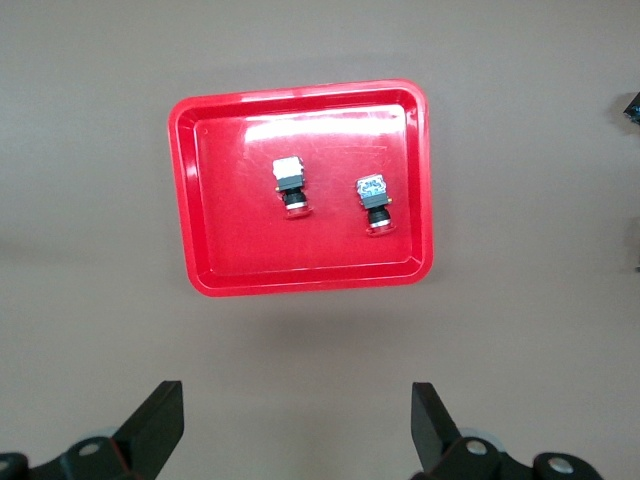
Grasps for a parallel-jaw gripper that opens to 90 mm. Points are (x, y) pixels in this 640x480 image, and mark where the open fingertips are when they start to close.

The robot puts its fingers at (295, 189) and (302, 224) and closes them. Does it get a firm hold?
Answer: No

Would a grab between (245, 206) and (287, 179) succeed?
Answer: No

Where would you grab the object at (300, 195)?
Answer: [[270, 192], [313, 183]]

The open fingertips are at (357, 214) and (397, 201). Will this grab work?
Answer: Yes

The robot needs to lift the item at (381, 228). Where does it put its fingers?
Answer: [[355, 212], [397, 200]]

